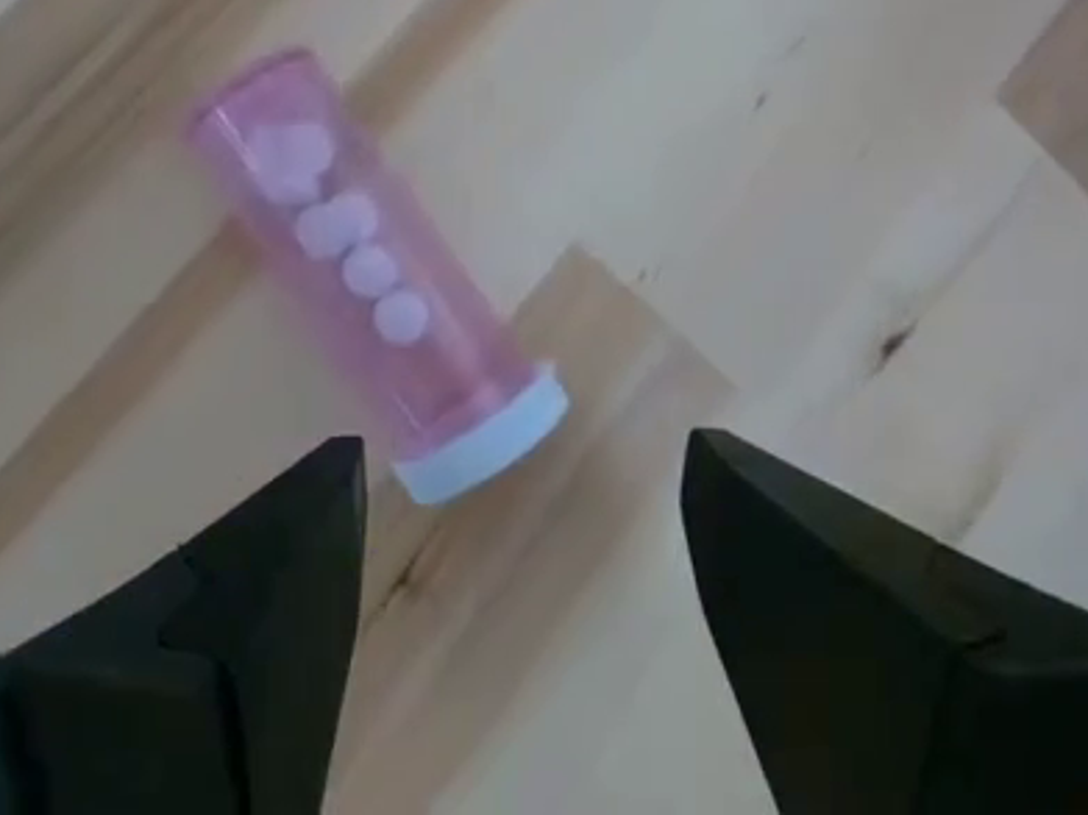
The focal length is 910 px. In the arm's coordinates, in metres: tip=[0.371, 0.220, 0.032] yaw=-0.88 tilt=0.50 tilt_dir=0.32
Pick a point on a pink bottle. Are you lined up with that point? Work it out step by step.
Pink bottle: at (468, 407)
Going straight down, the gripper lands at: (505, 466)
Gap right in the picture ≈ -0.005 m
Gap up in the picture ≈ 0.008 m
Picture right, in the arm's axes = (cos(yaw), sin(yaw)) = (cos(-0.88), sin(-0.88)) = (0.637, -0.771)
Picture up, in the arm's axes = (-sin(yaw), cos(yaw)) = (0.771, 0.637)
Move = gap right × picture right + gap up × picture up = -0.005 × (0.637, -0.771) + 0.008 × (0.771, 0.637) = (0.003, 0.009) m
New position = tip + move = (0.371, 0.220) + (0.003, 0.009) = (0.374, 0.229) m
Distance to move = √(0.003² + 0.009²) = 0.009 m
Lined up (within 0.02 m)? 0.009 < 0.02, so yes
